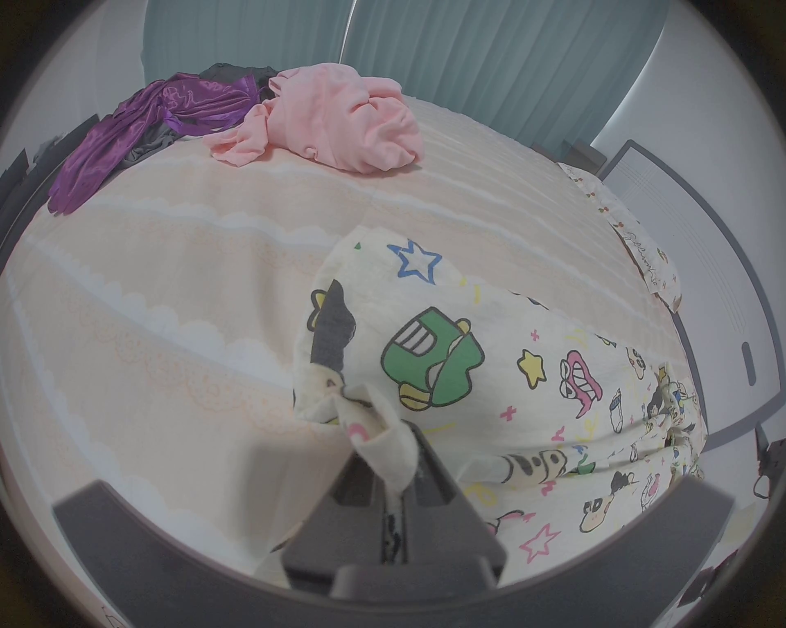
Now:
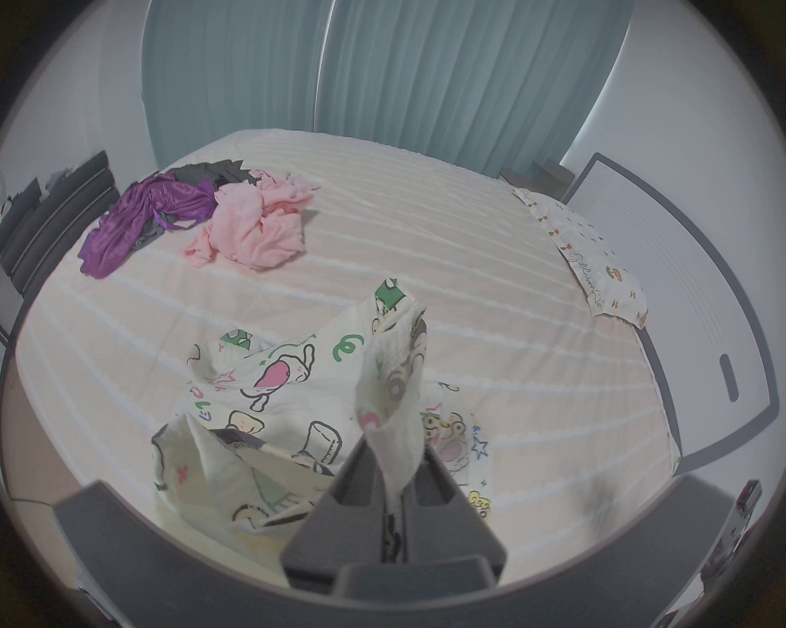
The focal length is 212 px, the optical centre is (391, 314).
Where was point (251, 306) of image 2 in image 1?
[371, 218]
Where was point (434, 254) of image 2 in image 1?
[545, 205]
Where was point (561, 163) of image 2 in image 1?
[592, 145]
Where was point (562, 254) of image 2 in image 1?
[616, 231]
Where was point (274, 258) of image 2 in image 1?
[392, 156]
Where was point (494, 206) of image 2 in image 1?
[551, 175]
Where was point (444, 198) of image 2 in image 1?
[512, 156]
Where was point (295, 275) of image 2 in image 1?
[423, 188]
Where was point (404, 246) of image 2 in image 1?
[517, 189]
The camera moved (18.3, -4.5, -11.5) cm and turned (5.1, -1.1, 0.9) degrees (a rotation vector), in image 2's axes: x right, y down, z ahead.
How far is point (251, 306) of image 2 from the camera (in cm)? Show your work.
Same point in image 1: (371, 218)
Lens distortion: too large to triangulate
Depth by eye ≈ 26.5 cm
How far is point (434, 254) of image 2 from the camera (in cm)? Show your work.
Same point in image 1: (545, 205)
Lens distortion: too large to triangulate
Depth by eye ≈ 41.8 cm
